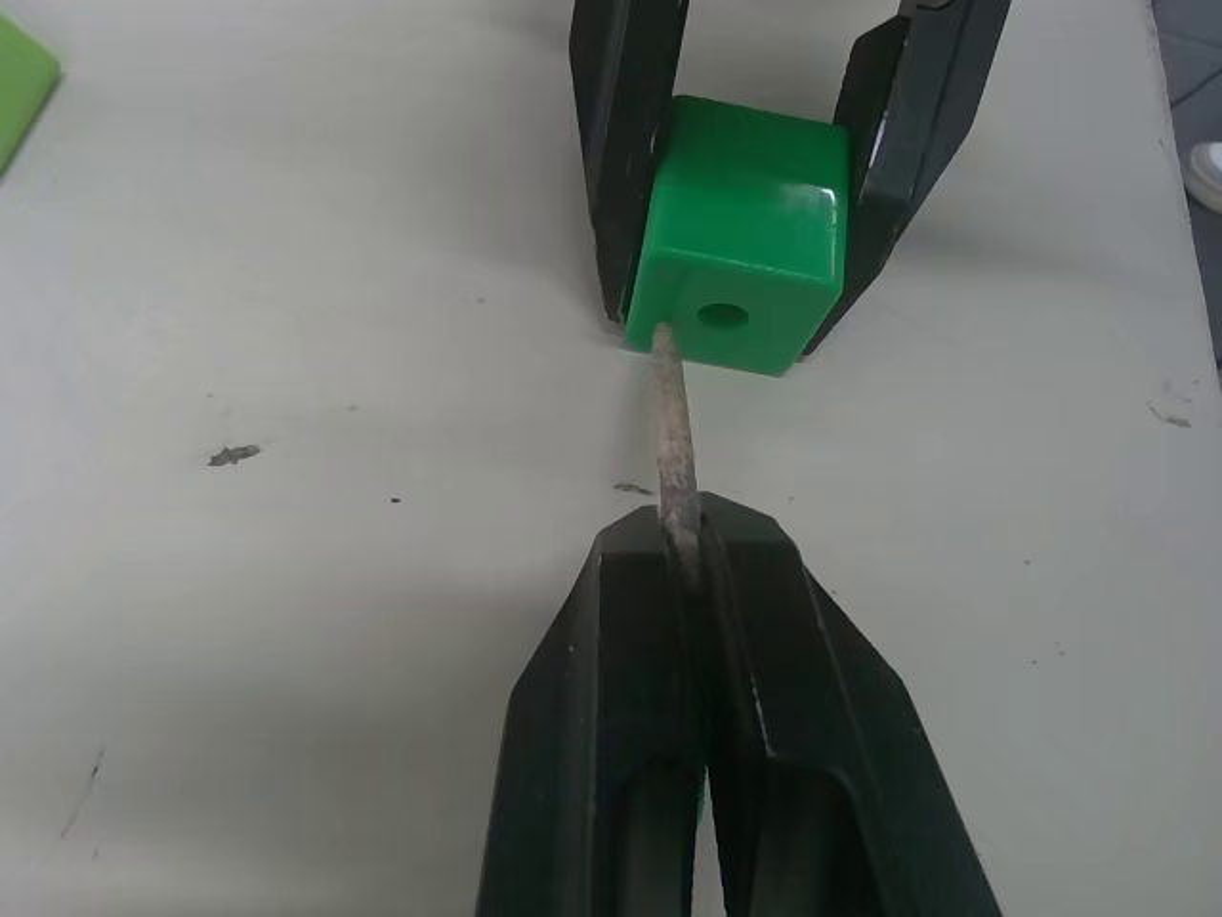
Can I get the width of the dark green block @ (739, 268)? 1.1 inches.
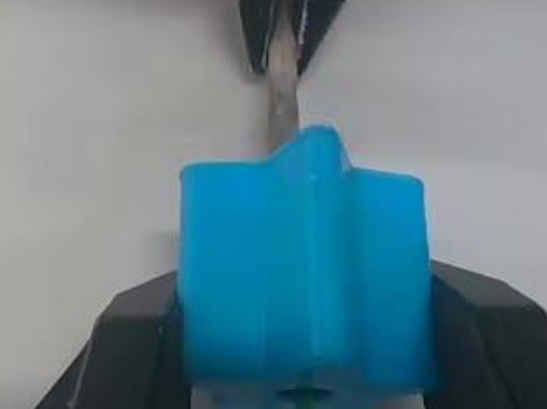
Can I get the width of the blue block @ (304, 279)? 1.2 inches.
